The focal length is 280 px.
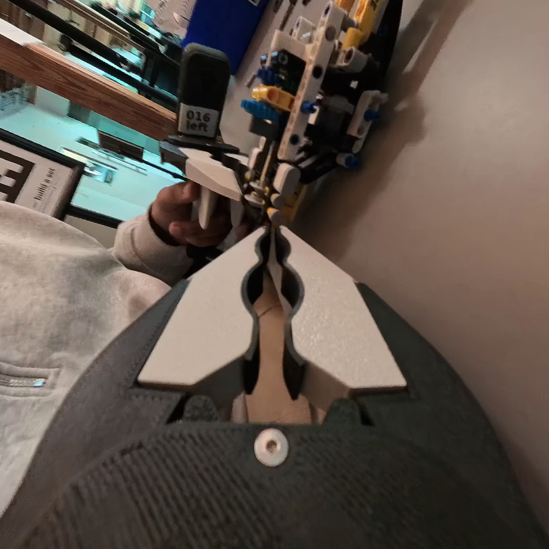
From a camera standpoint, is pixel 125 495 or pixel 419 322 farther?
pixel 419 322

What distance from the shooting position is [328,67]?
0.408ft

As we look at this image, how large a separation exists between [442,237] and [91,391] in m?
0.116

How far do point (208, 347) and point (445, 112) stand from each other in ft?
0.425

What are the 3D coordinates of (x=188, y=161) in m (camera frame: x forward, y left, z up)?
(0.211, 0.067, 0.089)

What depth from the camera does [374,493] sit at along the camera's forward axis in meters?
0.048

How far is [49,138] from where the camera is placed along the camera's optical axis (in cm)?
409.8

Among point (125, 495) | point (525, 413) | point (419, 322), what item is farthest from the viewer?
point (419, 322)

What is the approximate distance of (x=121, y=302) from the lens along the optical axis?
285mm

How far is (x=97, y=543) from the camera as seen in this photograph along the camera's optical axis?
4.3 centimetres

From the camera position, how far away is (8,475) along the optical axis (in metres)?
0.170

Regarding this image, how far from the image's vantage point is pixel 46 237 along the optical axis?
304 millimetres

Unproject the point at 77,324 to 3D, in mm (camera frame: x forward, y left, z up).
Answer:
(249, 171, -42)

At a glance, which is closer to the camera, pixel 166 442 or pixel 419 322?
pixel 166 442

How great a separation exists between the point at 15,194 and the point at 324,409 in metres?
0.778

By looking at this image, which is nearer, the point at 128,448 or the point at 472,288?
the point at 128,448

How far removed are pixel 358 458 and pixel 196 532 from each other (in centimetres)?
2.7

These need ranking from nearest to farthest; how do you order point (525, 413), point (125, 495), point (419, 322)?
point (125, 495), point (525, 413), point (419, 322)

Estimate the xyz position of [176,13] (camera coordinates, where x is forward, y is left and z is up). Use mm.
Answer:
(447, 168, 449)

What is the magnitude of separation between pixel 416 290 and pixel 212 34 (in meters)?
0.577

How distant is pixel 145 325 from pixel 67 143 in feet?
18.468

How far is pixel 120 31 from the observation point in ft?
12.704

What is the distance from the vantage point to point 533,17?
9.1 cm
